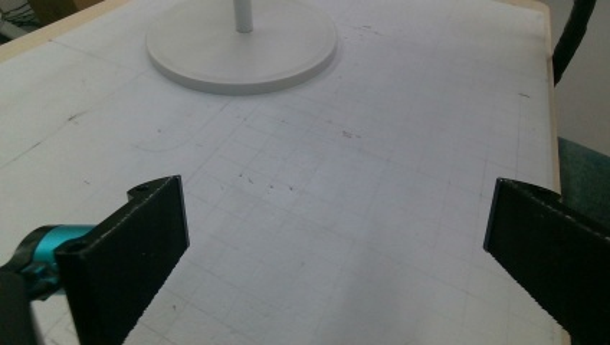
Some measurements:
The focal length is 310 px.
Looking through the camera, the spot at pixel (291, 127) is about 10.7 inches away.
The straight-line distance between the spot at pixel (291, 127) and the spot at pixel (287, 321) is 6.2 inches.
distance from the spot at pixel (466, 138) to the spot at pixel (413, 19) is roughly 9.1 inches
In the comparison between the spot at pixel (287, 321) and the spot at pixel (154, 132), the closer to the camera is the spot at pixel (287, 321).
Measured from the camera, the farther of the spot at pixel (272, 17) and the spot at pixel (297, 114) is the spot at pixel (272, 17).
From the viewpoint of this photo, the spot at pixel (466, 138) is 10.8 inches away.
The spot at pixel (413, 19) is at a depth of 16.6 inches.
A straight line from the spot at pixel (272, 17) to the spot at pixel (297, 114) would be 6.6 inches long.
